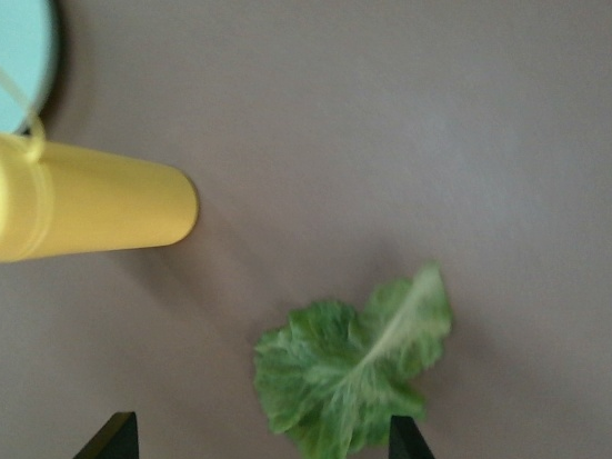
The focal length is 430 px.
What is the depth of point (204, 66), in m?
0.325
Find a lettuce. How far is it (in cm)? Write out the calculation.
Pixel: (335, 369)
Edge pixels: (263, 408), (442, 347)
Size in the image = sqrt((442 - 263)**2 + (408 - 347)**2) = 189 px
Actual size ~ 14.0 cm
Depth = focal length * actual size / size in the image = 430 * 14.0 / 189 = 31.9 cm
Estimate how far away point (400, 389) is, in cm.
28.8
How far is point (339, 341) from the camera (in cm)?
30.5
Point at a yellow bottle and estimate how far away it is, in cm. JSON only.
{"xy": [10, 206], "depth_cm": 18.8}
